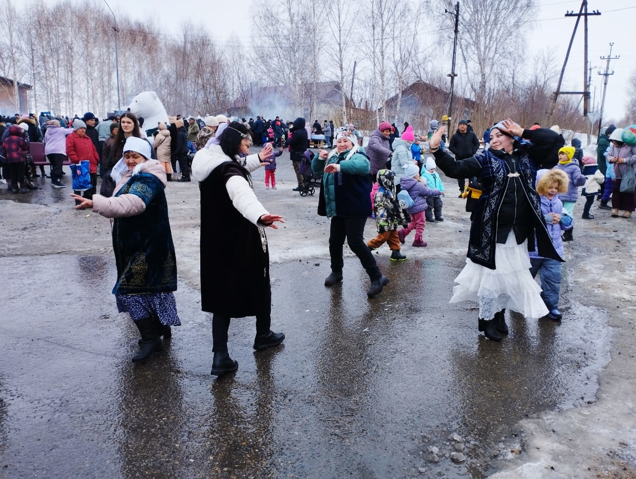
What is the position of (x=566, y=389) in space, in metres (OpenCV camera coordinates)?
(1.84, 1.11, 3.81)

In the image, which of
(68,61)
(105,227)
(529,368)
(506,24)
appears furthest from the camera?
(68,61)

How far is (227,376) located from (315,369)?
69cm

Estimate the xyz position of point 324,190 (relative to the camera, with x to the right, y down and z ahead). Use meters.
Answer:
(0.08, -0.55, 5.83)

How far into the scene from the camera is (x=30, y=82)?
49625 mm

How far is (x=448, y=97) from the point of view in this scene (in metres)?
32.5

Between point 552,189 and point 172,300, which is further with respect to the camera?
point 552,189

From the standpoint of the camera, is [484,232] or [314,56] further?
[314,56]

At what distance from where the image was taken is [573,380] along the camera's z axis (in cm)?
395

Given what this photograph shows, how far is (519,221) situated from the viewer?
4.48 meters

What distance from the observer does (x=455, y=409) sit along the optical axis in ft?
11.6

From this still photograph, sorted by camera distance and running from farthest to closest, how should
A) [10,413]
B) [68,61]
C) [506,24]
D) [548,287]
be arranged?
[68,61], [506,24], [548,287], [10,413]

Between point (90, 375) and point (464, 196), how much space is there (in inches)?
183

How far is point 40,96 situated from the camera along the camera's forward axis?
52.0 meters

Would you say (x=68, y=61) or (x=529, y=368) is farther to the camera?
(x=68, y=61)

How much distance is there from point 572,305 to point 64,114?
59090mm

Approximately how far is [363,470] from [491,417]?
3.48 feet

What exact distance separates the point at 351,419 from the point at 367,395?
0.35 m

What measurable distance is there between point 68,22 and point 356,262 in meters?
54.4

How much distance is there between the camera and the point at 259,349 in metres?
4.41

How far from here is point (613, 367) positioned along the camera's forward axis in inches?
165

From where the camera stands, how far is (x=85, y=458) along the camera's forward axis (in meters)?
2.98

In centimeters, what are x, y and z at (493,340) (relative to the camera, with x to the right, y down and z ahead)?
(159, 92, 468)
